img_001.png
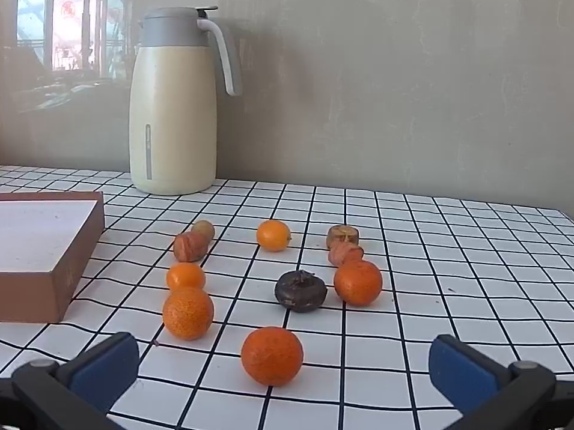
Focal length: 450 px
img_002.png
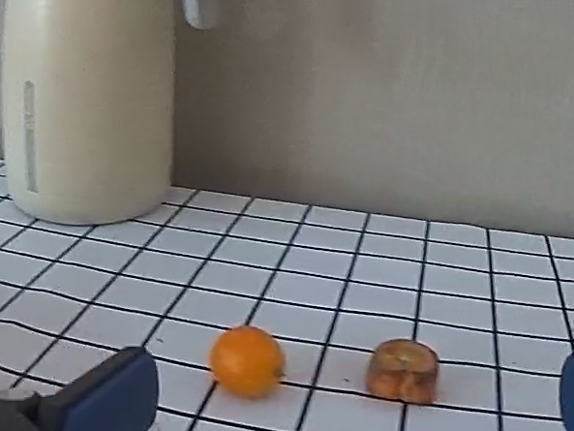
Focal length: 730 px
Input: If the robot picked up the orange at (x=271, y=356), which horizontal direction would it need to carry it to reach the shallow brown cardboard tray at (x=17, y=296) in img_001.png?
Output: left
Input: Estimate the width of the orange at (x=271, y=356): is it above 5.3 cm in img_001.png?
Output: No
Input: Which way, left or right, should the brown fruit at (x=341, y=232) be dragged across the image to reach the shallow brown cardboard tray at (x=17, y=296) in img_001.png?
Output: left
